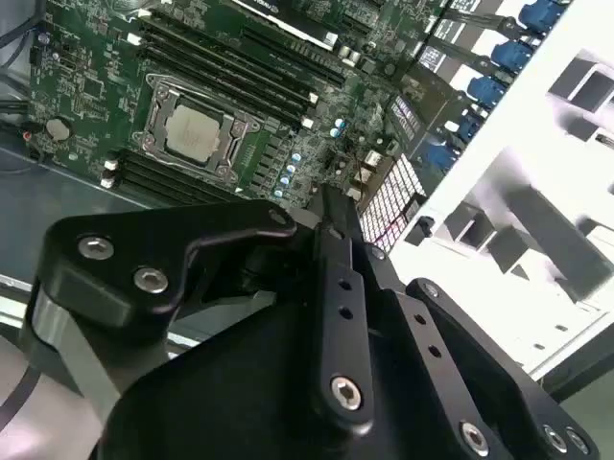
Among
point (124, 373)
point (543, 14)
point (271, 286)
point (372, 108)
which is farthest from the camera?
point (372, 108)

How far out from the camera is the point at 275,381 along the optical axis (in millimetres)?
68

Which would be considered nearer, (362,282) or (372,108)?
(362,282)

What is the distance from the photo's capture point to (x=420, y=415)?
71 millimetres

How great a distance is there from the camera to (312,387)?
6.2 centimetres

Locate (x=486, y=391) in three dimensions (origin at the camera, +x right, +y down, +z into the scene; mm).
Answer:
(46, 41, 95)

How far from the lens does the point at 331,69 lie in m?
0.309

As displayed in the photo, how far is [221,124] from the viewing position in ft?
1.090

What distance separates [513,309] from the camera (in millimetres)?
468

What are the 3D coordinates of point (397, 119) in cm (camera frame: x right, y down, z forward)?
(6.9, -8.2, 28.6)

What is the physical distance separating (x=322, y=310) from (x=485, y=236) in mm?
328

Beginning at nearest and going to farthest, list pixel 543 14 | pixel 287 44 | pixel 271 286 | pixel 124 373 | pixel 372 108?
1. pixel 124 373
2. pixel 271 286
3. pixel 543 14
4. pixel 287 44
5. pixel 372 108

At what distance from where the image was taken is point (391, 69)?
30.7cm

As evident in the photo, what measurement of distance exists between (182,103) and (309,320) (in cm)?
29.3

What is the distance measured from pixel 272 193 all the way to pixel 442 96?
19.1cm

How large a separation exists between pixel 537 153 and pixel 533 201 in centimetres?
4.5

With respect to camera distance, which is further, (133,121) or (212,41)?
(133,121)

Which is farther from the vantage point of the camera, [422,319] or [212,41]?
[212,41]

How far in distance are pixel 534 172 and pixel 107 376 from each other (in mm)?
401

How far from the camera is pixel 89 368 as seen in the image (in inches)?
2.62

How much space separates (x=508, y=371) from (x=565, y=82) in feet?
0.975

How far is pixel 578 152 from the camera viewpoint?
0.350 metres

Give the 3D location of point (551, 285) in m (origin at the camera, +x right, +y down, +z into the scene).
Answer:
(0.285, 0.067, 0.437)
